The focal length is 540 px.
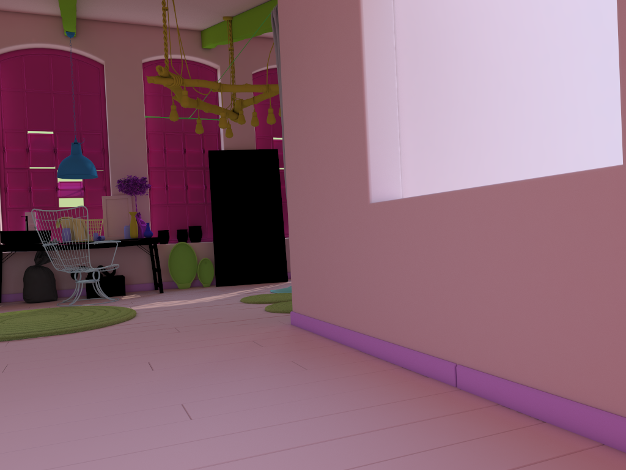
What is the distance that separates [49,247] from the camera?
7.29 metres

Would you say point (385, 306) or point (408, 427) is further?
point (385, 306)

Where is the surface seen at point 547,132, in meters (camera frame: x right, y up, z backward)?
(1.70, 0.79, -3.93)

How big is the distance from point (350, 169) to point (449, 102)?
0.82m

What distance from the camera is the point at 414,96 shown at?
11.4 ft

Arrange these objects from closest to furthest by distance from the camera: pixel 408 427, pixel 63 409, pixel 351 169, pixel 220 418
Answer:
1. pixel 408 427
2. pixel 220 418
3. pixel 63 409
4. pixel 351 169

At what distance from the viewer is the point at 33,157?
799 cm

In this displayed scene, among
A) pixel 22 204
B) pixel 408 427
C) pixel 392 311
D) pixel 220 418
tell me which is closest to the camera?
pixel 408 427

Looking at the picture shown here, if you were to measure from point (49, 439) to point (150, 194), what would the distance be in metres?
6.90

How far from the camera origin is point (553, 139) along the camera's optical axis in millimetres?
3953

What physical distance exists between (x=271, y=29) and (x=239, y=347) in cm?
368

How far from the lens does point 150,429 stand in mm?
2183

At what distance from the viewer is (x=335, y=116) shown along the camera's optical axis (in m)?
3.63

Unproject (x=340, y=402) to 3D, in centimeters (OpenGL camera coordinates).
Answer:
(12, -72, -241)

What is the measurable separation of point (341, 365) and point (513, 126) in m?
2.08

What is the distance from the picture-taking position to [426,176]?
11.5 ft

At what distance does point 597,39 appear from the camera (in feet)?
13.6

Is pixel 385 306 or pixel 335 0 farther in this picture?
pixel 335 0

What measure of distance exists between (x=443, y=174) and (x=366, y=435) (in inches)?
80.8

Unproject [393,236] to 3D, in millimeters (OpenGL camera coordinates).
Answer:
(450, 26, -3033)

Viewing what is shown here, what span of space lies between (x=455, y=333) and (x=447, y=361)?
154 mm

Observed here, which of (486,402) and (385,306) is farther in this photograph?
(385,306)

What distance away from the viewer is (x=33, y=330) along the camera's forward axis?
181 inches
